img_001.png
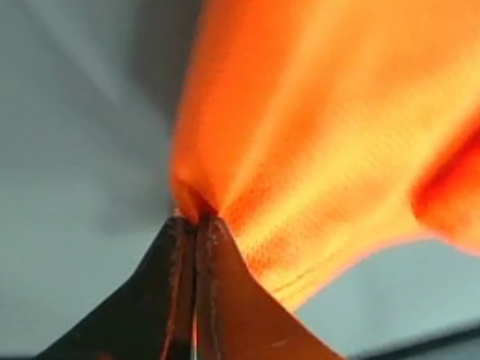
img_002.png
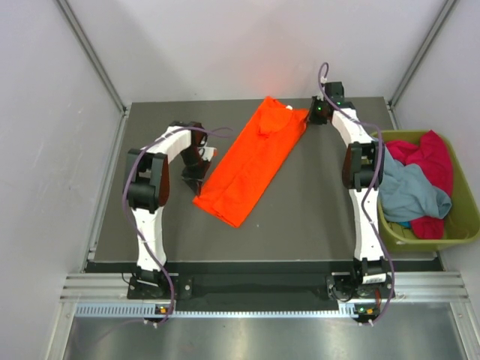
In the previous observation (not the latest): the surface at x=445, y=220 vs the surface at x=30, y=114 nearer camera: The surface at x=30, y=114.
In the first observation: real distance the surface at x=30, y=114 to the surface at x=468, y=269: 19.8 cm.
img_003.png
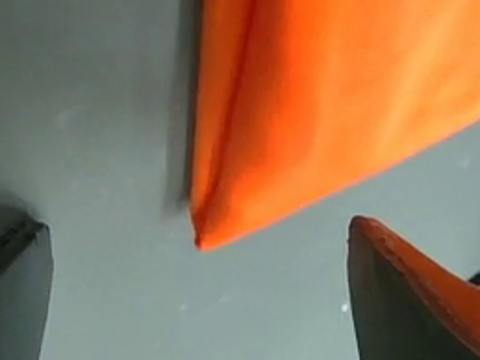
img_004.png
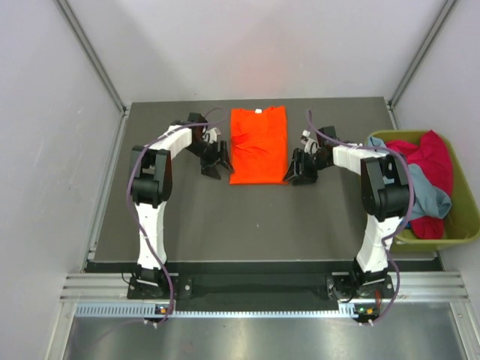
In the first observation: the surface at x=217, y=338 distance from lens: 8.8 cm.
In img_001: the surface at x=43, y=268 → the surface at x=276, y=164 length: 7.4 cm.
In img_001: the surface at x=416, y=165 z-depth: 18.9 cm.
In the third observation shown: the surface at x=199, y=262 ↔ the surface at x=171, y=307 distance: 1.9 cm.
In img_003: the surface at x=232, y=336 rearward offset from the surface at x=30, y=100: 15.5 cm.
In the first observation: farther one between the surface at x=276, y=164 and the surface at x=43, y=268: The surface at x=43, y=268.
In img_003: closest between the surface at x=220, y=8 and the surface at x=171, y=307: The surface at x=220, y=8.
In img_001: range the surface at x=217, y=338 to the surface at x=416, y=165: 11.4 cm.
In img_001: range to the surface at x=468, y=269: 28.1 cm.
